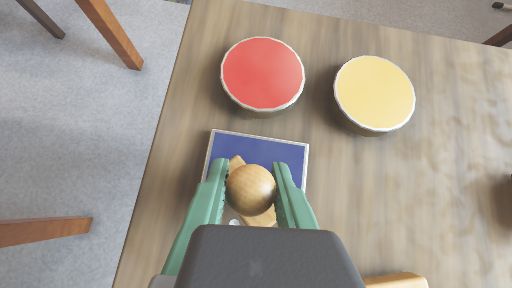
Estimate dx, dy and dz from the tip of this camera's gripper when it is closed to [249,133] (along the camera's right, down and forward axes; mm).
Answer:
(-2, -30, 63)

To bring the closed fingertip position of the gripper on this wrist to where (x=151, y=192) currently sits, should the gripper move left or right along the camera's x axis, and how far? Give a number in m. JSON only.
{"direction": "left", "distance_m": 0.095}

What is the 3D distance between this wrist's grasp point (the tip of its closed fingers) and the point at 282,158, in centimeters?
6.5

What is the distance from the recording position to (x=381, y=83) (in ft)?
0.807

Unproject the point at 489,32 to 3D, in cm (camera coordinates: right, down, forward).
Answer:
(126.0, -60.2, 124.6)

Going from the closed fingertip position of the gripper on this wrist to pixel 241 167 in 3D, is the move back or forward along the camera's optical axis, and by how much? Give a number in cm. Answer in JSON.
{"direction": "back", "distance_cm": 3.2}

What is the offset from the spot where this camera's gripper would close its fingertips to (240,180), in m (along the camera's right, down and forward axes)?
(-0.004, 0.001, -0.039)

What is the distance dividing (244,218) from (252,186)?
0.064 meters

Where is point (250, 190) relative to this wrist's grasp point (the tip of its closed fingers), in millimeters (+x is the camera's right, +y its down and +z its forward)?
(1, 6, -43)

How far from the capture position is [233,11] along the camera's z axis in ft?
0.922

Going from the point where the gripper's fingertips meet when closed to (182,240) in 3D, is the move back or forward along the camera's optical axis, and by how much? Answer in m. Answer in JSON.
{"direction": "back", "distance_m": 0.082}

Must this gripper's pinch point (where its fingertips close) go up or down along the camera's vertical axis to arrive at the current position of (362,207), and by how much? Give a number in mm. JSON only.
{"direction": "down", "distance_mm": 44}

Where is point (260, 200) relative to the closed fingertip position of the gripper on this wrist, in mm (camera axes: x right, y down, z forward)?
(7, 12, -41)

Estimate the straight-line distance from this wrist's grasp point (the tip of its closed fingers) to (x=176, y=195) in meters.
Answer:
0.094

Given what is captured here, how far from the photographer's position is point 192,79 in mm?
253

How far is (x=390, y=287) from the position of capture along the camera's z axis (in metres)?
0.193

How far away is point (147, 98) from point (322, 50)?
91.8 cm

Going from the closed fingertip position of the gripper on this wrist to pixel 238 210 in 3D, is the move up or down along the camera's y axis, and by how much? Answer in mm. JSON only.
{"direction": "down", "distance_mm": 18}

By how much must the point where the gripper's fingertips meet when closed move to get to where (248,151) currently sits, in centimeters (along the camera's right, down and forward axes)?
(-0.3, -1.2, 5.7)

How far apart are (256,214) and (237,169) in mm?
28
